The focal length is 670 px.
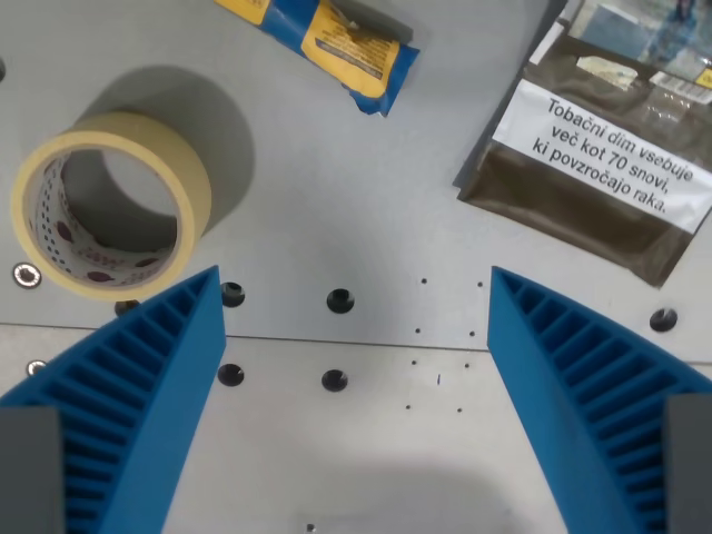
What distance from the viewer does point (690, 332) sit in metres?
0.445

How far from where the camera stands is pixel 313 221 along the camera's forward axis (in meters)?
0.412

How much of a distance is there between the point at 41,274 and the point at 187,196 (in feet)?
0.444

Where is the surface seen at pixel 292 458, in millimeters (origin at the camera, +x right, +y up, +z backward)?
(-49, -133, -487)

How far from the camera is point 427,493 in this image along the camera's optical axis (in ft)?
1.640

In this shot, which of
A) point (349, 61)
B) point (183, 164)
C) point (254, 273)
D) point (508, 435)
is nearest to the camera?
point (349, 61)

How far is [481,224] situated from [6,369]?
0.327 m

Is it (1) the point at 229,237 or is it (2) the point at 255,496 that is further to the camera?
(2) the point at 255,496

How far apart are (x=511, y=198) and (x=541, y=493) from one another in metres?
0.236

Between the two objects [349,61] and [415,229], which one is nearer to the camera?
[349,61]

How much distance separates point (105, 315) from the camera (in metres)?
0.438

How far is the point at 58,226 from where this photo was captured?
0.388 metres

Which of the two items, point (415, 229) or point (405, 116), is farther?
point (415, 229)

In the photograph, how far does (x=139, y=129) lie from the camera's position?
1.185 feet

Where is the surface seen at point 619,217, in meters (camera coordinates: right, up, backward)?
(0.154, 0.034, -0.402)

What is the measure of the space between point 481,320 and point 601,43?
0.181m

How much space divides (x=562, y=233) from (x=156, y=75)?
0.824ft

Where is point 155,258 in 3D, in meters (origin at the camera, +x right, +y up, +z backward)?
(-0.123, 0.009, -0.406)

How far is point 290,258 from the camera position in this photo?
16.64 inches

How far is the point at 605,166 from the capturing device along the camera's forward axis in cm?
39.1

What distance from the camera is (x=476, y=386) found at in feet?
1.515

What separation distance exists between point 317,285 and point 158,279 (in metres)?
0.102

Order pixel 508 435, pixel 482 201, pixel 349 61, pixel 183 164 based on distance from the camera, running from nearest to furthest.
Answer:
1. pixel 349 61
2. pixel 183 164
3. pixel 482 201
4. pixel 508 435
